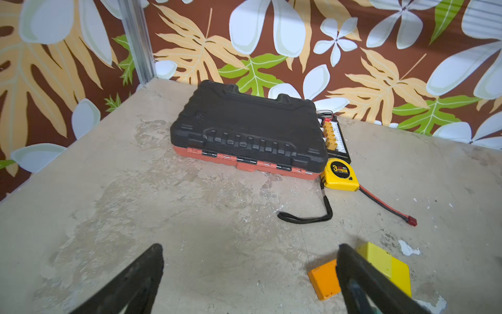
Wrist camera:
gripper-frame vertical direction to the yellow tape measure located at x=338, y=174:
Down
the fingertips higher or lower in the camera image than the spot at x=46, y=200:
Lower
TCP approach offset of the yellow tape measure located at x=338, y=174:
8 in
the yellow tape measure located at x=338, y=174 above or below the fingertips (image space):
Above
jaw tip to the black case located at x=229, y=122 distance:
10 in
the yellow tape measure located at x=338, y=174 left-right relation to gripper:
Right
